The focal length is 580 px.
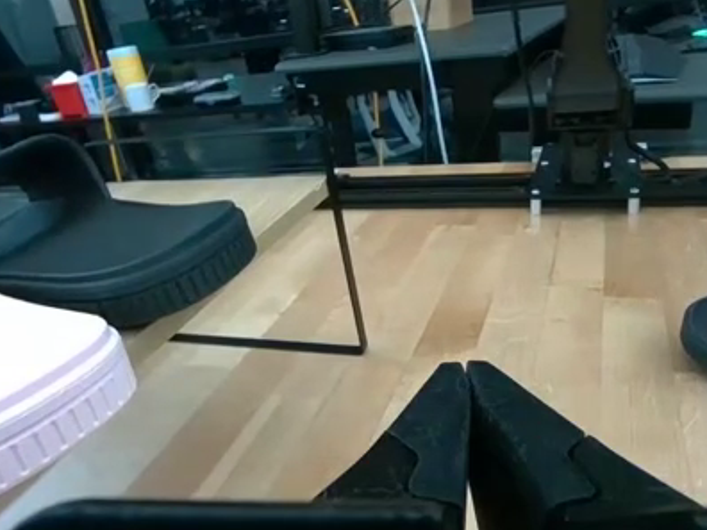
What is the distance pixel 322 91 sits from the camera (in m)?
1.25

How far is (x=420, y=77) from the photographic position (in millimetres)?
1096

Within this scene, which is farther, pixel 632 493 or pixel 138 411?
pixel 138 411

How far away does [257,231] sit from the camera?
0.34m

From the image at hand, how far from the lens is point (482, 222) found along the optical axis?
26.93 inches

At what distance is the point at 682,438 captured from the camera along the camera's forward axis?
1.075 ft

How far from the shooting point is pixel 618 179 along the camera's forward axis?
66.1 centimetres

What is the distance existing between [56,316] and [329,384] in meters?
0.26

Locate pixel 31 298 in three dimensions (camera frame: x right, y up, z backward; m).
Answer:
(-0.127, -0.014, -0.239)

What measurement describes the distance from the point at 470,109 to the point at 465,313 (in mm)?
664

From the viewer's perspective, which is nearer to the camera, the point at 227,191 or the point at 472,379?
the point at 472,379

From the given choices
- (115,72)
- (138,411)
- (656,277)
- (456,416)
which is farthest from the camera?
(115,72)

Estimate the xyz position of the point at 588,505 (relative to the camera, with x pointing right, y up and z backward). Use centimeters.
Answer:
(2.4, -2.4, -5.5)

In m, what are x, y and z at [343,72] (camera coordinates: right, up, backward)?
(-0.017, 0.387, -1.188)

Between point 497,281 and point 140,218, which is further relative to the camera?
point 497,281

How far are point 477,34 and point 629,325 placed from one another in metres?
0.89

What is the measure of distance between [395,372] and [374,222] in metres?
0.33

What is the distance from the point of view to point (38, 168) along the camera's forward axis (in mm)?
344

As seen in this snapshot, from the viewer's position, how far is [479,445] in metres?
0.09

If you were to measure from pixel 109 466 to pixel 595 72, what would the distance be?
0.55 metres

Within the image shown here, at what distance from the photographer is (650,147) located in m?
0.93

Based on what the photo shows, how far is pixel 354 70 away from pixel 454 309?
0.79m

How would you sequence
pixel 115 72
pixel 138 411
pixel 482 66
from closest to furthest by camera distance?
pixel 138 411 → pixel 482 66 → pixel 115 72
